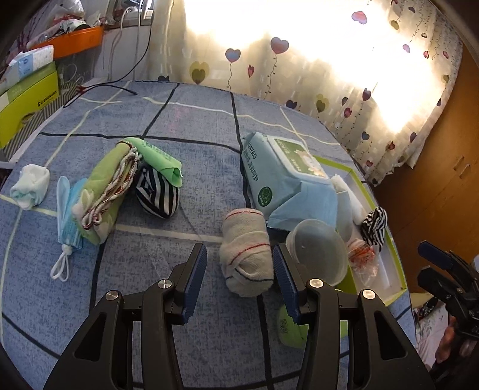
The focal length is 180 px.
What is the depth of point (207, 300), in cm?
15.0
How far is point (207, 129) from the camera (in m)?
0.320
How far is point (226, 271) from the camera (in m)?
0.151
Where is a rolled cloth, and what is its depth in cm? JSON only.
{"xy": [246, 251], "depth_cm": 14.7}
